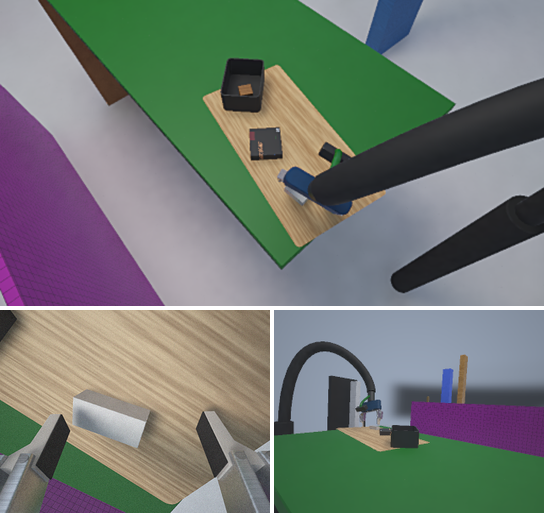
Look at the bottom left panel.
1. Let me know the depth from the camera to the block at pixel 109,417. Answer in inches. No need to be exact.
approx. 4 inches
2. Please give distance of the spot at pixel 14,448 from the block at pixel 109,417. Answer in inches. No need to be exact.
approx. 6 inches
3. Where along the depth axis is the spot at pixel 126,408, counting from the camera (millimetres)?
approx. 112 millimetres
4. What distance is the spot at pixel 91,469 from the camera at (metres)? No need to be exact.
approx. 0.17 metres
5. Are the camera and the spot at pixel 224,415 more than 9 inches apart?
no
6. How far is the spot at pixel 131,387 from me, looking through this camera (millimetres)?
approx. 115 millimetres
